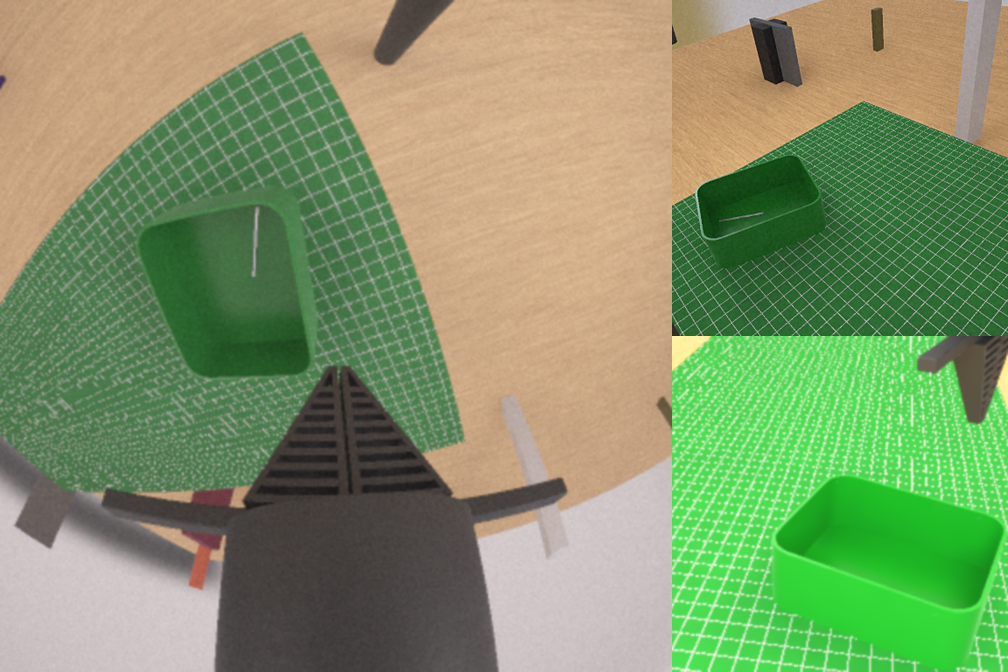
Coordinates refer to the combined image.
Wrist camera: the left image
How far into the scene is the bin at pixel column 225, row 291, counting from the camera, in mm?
368 mm from the camera.
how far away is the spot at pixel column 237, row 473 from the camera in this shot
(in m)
About 0.630 m from the camera.
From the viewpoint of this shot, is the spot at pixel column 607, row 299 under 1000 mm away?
No.
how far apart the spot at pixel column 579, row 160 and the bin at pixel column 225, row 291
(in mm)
1499 mm or so.
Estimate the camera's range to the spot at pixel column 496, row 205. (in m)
Approximately 1.152 m.
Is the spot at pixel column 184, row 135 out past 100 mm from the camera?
Yes.
